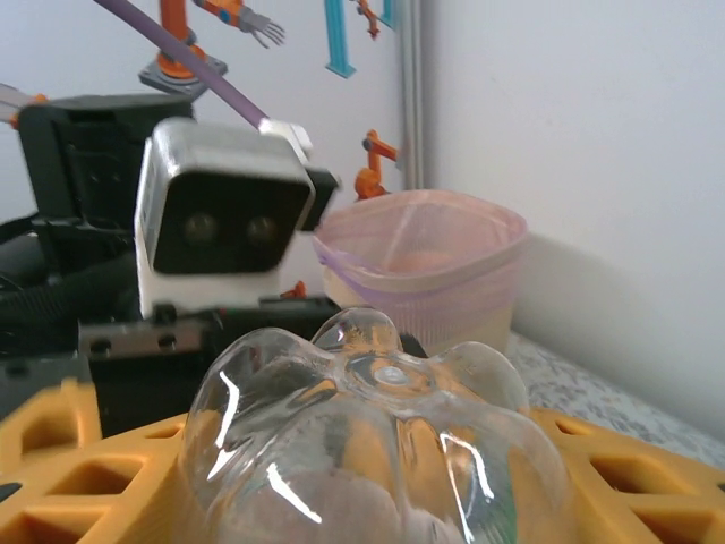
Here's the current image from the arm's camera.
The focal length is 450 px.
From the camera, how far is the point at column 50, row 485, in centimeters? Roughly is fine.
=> 6 cm.
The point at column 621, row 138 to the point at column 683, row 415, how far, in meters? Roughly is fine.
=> 0.43 m.
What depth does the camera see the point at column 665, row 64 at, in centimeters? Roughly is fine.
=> 56 cm.
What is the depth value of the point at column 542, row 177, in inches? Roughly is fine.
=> 30 in.
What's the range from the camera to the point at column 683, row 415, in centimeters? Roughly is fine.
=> 68 cm.
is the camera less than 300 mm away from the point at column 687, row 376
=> Nope.
